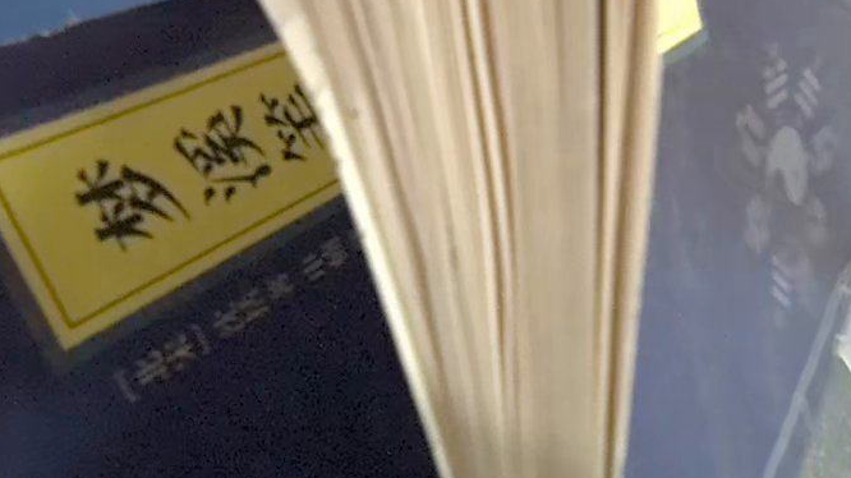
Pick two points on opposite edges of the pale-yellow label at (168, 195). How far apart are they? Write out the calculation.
True span ≈ 3.0 cm
Edge pixels: (118, 98), (207, 271)
Span in pixels = √((207 − 118)² + (271 − 98)²) = 195 px
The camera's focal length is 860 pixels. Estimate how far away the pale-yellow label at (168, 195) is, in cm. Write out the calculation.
Distance = focal length × true span / span in pixels = 860 × 3.0 / 195 = 13.2 cm
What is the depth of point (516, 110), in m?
0.070
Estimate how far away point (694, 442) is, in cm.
14.8
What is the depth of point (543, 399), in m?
0.072
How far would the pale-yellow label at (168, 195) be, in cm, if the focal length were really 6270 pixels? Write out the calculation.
Distance = focal length × true span / span in pixels = 6270 × 3.0 / 195 = 96.5 cm
